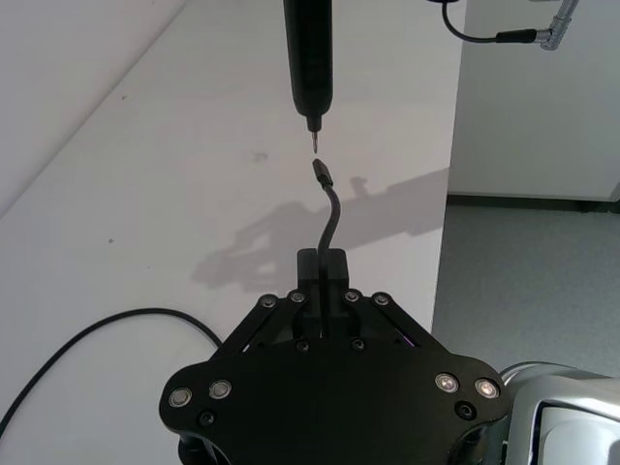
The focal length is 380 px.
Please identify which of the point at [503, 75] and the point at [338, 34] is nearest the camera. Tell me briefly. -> The point at [338, 34] is nearer.
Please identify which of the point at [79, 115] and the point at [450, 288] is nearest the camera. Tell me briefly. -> The point at [79, 115] is nearer.
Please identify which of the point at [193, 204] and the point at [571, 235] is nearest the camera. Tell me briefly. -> The point at [193, 204] is nearer.
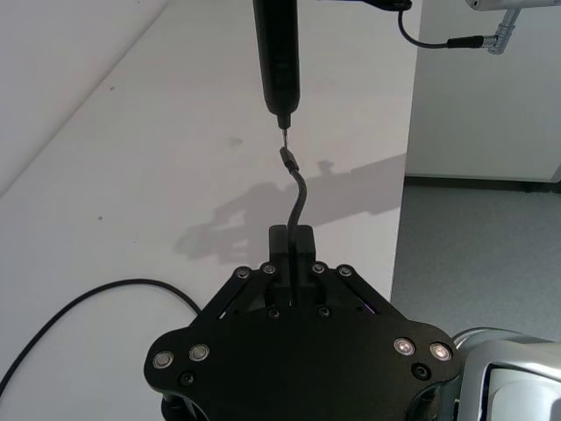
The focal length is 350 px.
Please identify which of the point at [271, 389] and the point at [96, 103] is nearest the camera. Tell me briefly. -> The point at [271, 389] is nearer.
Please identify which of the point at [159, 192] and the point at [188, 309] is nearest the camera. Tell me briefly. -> The point at [188, 309] is nearer.
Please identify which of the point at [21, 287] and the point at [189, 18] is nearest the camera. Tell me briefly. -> The point at [21, 287] is nearer.
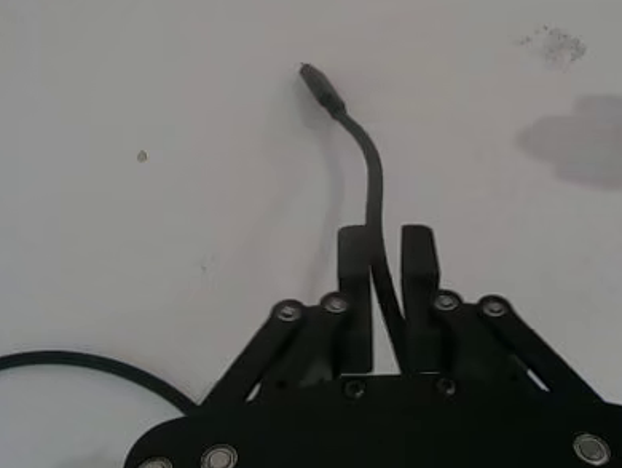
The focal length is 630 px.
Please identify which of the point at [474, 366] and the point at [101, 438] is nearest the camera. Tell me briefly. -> The point at [474, 366] is nearer.
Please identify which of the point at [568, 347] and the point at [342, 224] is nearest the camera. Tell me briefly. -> The point at [568, 347] is nearer.
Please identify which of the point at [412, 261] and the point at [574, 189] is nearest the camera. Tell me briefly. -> The point at [412, 261] is nearer.
